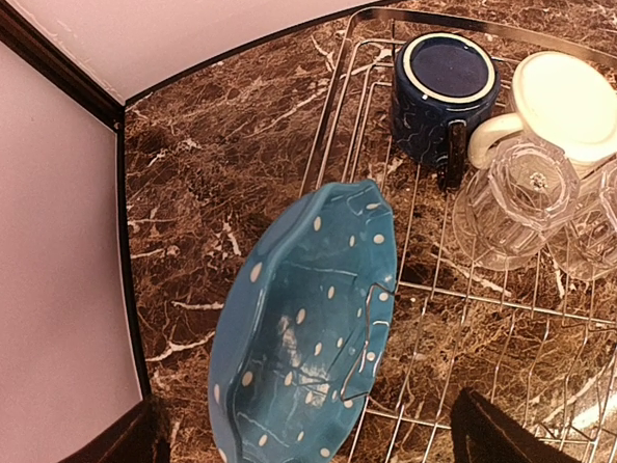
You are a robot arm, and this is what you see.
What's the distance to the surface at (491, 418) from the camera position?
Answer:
7.1 centimeters.
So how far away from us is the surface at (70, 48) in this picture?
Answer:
35.4 centimeters.
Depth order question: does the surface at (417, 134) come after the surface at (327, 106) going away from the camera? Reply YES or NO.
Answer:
NO.
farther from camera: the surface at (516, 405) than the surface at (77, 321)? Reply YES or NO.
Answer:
NO.
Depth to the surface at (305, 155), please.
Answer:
36.1 centimeters.
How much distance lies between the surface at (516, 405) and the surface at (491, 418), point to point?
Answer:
25.4 centimeters.
